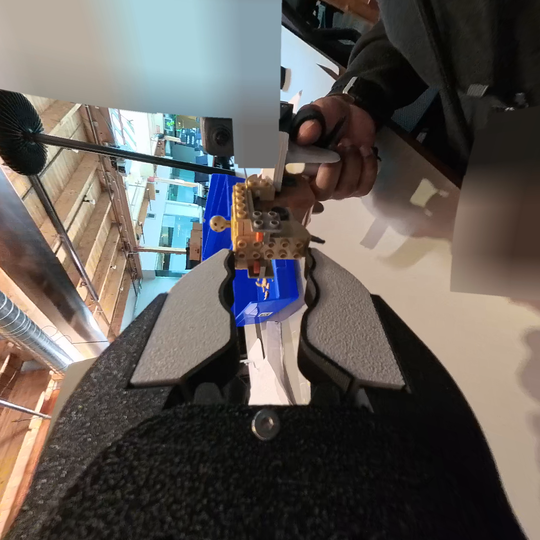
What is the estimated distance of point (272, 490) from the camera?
0.040m

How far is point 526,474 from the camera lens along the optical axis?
0.146 meters

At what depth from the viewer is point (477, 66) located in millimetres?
117

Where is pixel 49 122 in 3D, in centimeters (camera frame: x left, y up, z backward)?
(362.1, 242.2, -372.8)

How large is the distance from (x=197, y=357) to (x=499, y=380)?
0.213 meters

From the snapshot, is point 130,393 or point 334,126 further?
point 334,126

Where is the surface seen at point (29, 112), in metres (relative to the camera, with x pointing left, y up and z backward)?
(1.283, 0.840, -1.211)

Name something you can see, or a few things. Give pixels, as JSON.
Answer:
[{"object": "blue bin", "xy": [260, 295]}]

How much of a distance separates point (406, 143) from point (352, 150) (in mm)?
71

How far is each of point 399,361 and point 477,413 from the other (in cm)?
17.8

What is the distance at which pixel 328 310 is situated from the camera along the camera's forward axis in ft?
0.275

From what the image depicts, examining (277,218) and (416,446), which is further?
(277,218)

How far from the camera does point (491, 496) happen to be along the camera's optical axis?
1.69 inches

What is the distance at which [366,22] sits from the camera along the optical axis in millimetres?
1206

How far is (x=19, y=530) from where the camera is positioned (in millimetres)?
39

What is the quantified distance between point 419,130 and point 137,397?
0.324 metres

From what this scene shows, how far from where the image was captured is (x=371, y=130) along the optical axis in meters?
0.243

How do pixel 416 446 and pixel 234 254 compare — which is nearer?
pixel 416 446
